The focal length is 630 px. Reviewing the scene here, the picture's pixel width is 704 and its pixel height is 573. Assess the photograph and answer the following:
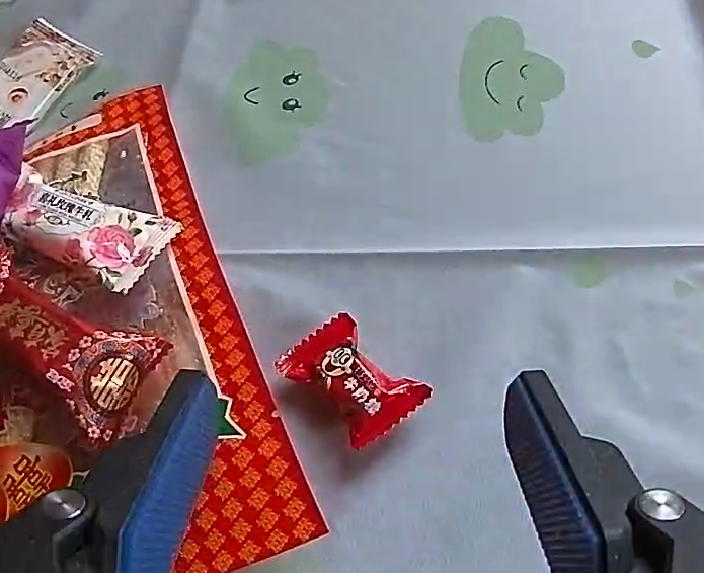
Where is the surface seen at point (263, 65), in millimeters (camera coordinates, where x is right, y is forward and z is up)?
(-39, 259, 96)

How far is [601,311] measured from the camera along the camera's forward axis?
0.20 metres

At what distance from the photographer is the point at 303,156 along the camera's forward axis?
23.7 cm

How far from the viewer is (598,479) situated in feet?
0.27

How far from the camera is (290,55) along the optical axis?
0.853ft

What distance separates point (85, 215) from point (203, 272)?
0.05 metres

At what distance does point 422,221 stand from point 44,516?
0.17 meters

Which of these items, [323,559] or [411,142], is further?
[411,142]

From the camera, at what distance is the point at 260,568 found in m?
0.17

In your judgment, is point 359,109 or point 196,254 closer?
point 196,254

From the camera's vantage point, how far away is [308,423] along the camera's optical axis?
19.3 centimetres

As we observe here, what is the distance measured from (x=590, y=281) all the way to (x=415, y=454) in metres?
0.08

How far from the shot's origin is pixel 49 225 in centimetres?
19.7

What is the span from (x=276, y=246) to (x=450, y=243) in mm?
62

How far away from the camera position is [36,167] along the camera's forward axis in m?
0.22

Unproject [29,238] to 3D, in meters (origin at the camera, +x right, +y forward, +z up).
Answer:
(-0.113, 0.197, 0.014)

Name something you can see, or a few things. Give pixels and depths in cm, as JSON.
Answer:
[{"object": "bag", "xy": [252, 481], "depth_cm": 16.1}, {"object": "small red candy", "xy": [355, 378], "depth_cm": 18.5}]

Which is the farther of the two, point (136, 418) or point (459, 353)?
point (459, 353)
